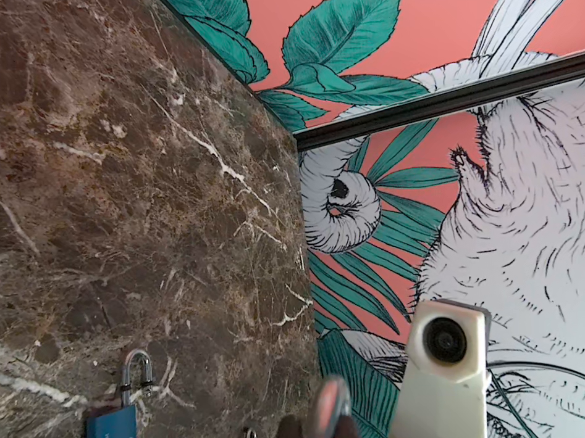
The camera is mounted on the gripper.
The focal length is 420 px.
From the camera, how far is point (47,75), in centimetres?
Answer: about 31.2cm
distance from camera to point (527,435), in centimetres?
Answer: about 64.2cm
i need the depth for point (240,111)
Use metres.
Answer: about 0.601m
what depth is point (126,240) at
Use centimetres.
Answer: about 35.6cm
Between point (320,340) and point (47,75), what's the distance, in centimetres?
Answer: about 62.7cm
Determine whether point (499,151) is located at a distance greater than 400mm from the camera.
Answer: yep
